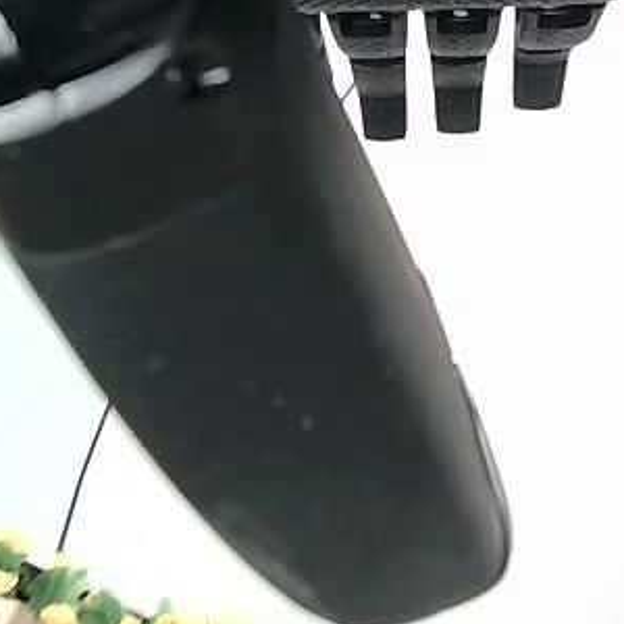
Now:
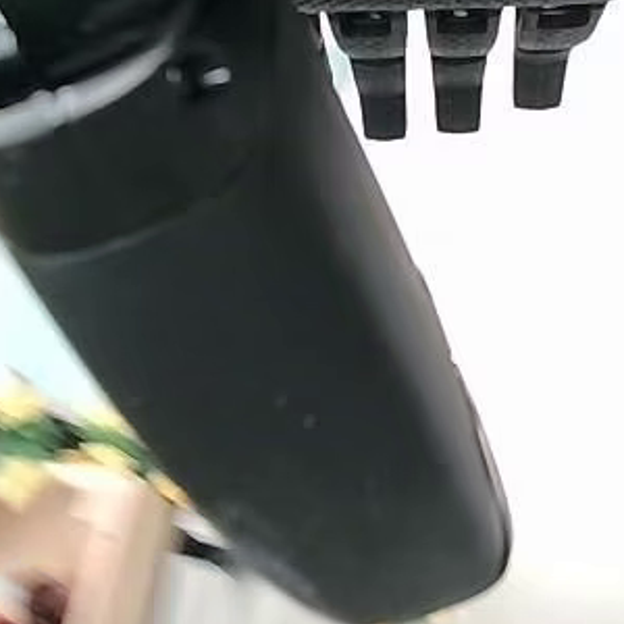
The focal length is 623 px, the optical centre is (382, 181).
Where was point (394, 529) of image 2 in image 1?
on the gripper
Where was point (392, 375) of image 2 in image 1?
on the gripper
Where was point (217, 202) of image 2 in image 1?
on the gripper
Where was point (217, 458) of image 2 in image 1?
on the gripper
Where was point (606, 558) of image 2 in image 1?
out of view
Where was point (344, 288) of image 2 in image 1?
on the gripper
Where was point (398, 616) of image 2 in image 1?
on the gripper
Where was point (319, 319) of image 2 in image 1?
on the gripper
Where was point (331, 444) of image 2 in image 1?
on the gripper
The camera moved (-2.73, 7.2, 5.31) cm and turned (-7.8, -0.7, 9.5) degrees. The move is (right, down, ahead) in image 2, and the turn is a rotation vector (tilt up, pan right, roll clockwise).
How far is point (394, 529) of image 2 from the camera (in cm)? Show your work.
Same point in image 1: it moves with the camera, so can't triangulate
Estimated depth ~ 8.6 cm
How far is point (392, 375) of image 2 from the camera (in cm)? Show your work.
Same point in image 1: it moves with the camera, so can't triangulate
Estimated depth ~ 7.6 cm
